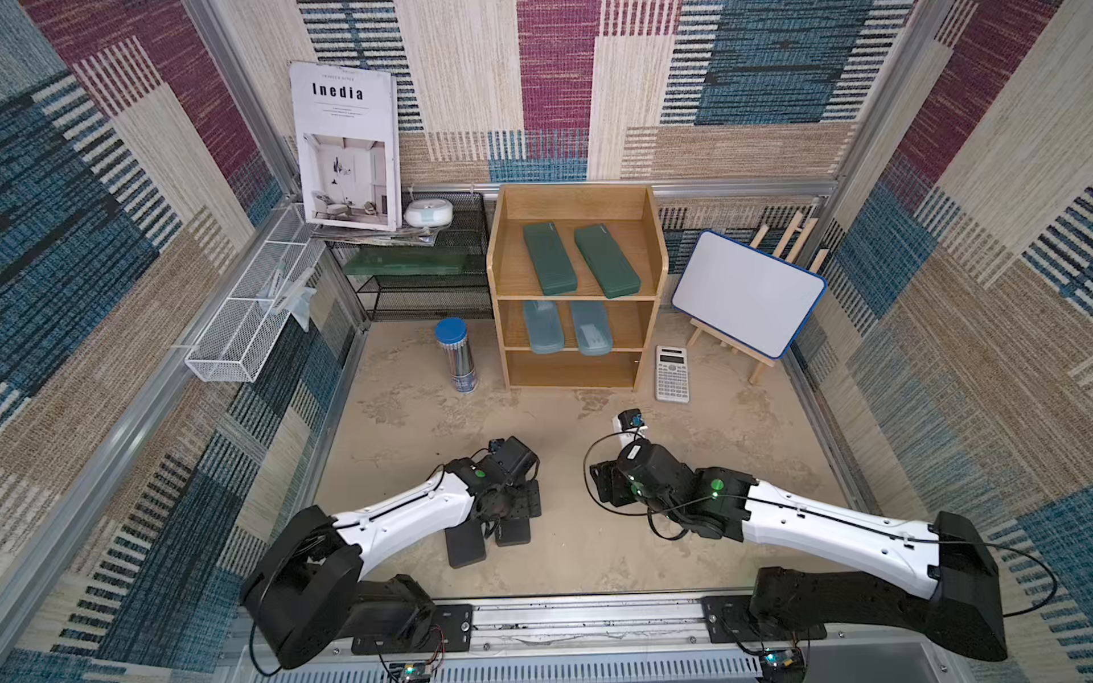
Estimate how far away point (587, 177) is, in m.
0.960
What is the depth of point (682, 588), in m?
0.796
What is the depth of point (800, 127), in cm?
88.2
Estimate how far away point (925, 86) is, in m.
0.757
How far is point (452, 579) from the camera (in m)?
0.806
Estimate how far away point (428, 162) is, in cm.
91.9
